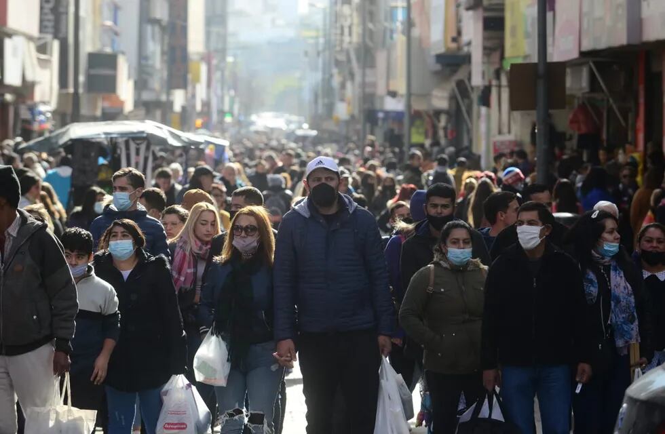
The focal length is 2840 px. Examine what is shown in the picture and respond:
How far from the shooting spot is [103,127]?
38187 mm

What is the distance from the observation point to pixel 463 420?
15117mm

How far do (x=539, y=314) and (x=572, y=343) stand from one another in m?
0.26

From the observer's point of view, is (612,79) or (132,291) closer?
(132,291)

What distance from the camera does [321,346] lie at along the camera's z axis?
15250mm

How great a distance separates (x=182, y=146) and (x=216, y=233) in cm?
2042

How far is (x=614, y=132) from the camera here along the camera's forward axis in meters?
51.2

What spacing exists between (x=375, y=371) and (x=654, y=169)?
15.8 m

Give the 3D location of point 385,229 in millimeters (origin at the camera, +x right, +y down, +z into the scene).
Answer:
(586, 140, 31625)

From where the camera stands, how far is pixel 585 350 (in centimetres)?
1545

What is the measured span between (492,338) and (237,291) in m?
1.64

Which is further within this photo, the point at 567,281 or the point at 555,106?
the point at 555,106

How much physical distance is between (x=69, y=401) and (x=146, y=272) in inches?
76.8

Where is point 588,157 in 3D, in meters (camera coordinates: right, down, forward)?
(4.83, -1.12, 53.56)

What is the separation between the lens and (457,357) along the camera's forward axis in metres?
16.0

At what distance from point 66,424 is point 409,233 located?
5.92 metres

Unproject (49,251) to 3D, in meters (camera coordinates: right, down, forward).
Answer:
(-1.42, 0.18, 14.25)

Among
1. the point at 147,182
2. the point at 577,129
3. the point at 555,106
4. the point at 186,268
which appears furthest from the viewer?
the point at 577,129

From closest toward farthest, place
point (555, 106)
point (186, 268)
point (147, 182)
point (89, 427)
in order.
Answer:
point (89, 427) < point (186, 268) < point (555, 106) < point (147, 182)

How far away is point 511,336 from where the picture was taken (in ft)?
50.4

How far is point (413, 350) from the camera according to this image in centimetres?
1844

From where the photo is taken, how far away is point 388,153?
7825 centimetres

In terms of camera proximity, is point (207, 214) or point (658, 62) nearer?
point (207, 214)
